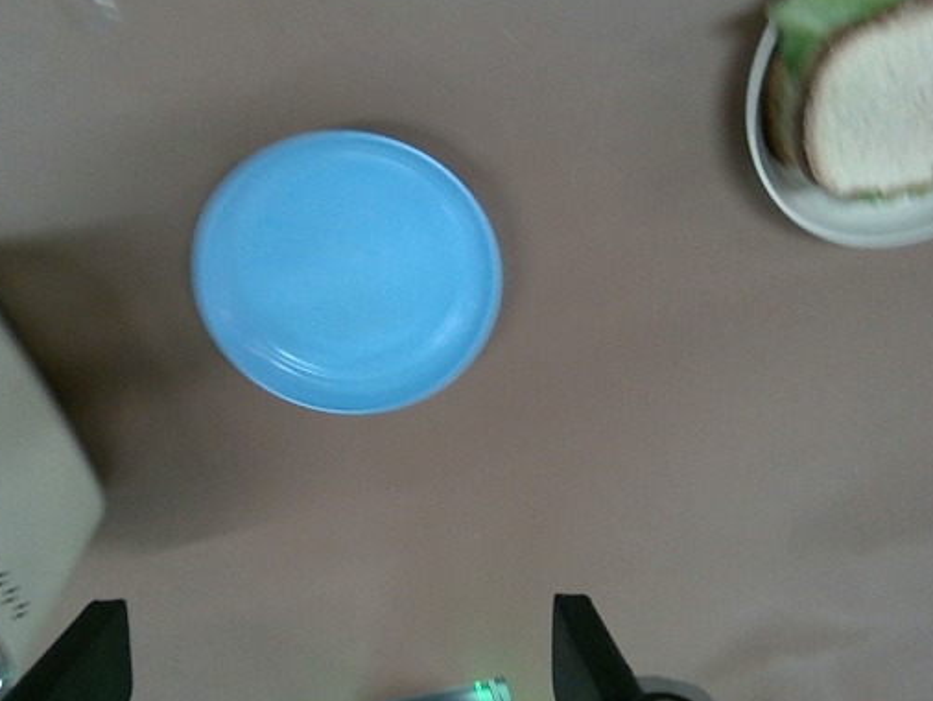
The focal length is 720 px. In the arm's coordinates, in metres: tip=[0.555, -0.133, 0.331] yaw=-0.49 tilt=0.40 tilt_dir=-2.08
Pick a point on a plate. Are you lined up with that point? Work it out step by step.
Plate: pixel (345, 257)
Going straight down, the gripper lands at: (377, 194)
Offset right in the image ≈ -0.023 m
Offset up in the image ≈ -0.043 m
Image right, in the arm's axes = (cos(yaw), sin(yaw)) = (cos(-0.49), sin(-0.49)) = (0.882, -0.471)
Image up, in the arm's axes = (-sin(yaw), cos(yaw)) = (0.471, 0.882)
Move = offset right · image right + offset up · image up = -0.023 · (0.882, -0.471) + (-0.043) · (0.471, 0.882) = (-0.041, -0.027) m
Target = tip + move = (0.555, -0.133) + (-0.041, -0.027) = (0.514, -0.160) m
Length of the move = √((-0.041)² + (-0.027)²) = 0.049 m
Lined up (within 0.02 m)? 0.049 ≥ 0.02, so no
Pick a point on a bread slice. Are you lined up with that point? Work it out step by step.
Bread slice: pixel (878, 124)
Going straight down, the gripper lands at: (377, 194)
Offset right in the image ≈ 0.288 m
Offset up in the image ≈ 0.046 m
Image right, in the arm's axes = (cos(yaw), sin(yaw)) = (cos(-0.49), sin(-0.49)) = (0.882, -0.471)
Image up, in the arm's axes = (-sin(yaw), cos(yaw)) = (0.471, 0.882)
Move = offset right · image right + offset up · image up = 0.288 · (0.882, -0.471) + 0.046 · (0.471, 0.882) = (0.276, -0.095) m
Target = tip + move = (0.555, -0.133) + (0.276, -0.095) = (0.831, -0.228) m
Length of the move = √(0.276² + (-0.095)²) = 0.292 m
Lined up (within 0.02 m)? 0.292 ≥ 0.02, so no
